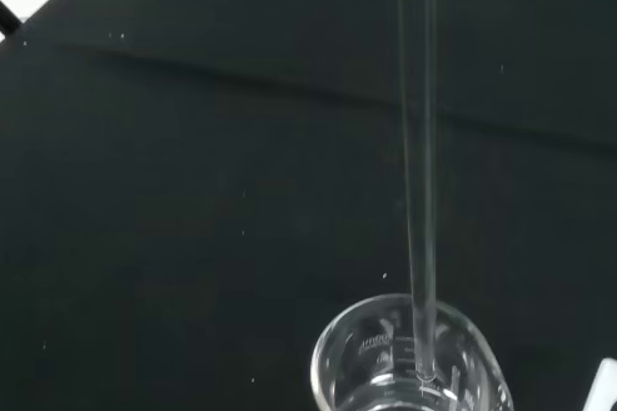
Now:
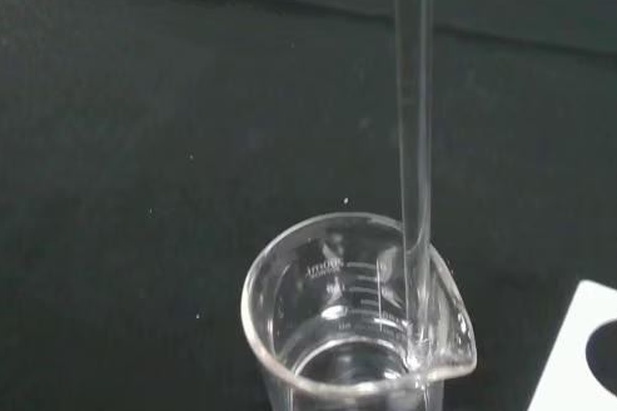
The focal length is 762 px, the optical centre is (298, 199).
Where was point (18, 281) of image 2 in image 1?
[90, 345]
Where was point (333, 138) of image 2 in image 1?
[371, 218]
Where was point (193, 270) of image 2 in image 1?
[248, 337]
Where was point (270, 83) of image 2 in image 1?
[313, 166]
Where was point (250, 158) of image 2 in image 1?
[297, 235]
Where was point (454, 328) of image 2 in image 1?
[495, 398]
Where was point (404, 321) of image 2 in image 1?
[447, 390]
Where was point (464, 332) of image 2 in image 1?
[504, 402]
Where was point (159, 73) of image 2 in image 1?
[212, 155]
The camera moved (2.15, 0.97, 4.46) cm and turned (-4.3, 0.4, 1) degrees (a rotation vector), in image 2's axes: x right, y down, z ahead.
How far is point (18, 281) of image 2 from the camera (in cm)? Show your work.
Same point in image 1: (90, 345)
Lens distortion: small
Without the rotation = (90, 345) rotated by (4.3, -0.4, -1) degrees = (89, 290)
Disparity in x = 89 − 18 = 71 px
Pixels from centre = 89 − 298 = -209 px
Depth = (focal length × move right − pixels from centre × move ahead) / disparity = (762 × 2.15 − (-209) × 4.46) / 71 = (1638.3 − (-932.14)) / 71 = 2570.44 / 71 = 36.2 cm
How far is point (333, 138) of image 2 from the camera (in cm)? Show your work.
Same point in image 1: (371, 218)
Lens distortion: small
Without the rotation = (371, 218) rotated by (4.3, -0.4, -1) degrees = (366, 160)
Disparity in x = 366 − 333 = 33 px
Pixels from centre = 366 − 298 = 68 px
Depth = (focal length × move right − pixels from centre × move ahead) / disparity = (762 × 2.15 − 68 × 4.46) / 33 = (1638.3 − 303.28) / 33 = 1335.02 / 33 = 40.5 cm
